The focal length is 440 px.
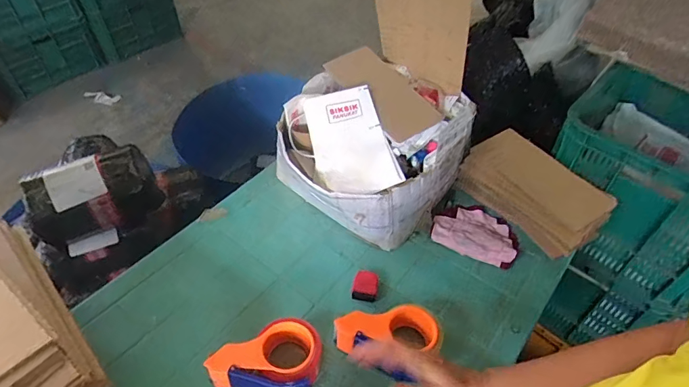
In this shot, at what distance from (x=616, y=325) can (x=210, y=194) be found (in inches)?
43.17

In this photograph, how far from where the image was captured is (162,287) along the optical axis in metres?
0.77

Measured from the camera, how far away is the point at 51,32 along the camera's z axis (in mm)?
2244

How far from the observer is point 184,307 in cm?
75.0

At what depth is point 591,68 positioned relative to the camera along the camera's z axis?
1101mm

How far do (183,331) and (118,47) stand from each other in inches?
89.80

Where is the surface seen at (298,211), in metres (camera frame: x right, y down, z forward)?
(-0.098, 0.038, 0.920)

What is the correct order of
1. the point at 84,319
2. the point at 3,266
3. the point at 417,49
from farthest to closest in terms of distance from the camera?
the point at 417,49 > the point at 84,319 > the point at 3,266

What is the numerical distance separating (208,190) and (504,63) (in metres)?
0.85

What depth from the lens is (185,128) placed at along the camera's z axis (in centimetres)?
177.7

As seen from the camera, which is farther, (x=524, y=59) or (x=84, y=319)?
(x=524, y=59)

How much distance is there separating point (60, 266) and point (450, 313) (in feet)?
2.71

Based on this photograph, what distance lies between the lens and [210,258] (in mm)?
817

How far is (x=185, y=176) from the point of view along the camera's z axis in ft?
3.92

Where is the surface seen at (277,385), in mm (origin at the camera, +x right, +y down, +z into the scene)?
(-93, 270, 612)

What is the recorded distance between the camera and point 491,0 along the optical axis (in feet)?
4.92

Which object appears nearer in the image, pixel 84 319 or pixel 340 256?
pixel 84 319

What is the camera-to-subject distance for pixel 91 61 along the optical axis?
2420 mm

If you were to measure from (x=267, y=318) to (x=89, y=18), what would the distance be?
231.8cm

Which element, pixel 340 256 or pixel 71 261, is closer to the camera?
pixel 340 256

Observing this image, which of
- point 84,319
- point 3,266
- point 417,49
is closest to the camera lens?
point 3,266

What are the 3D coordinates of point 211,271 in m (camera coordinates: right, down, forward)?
(-0.243, 0.143, 0.799)

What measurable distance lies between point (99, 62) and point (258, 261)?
2.20 meters
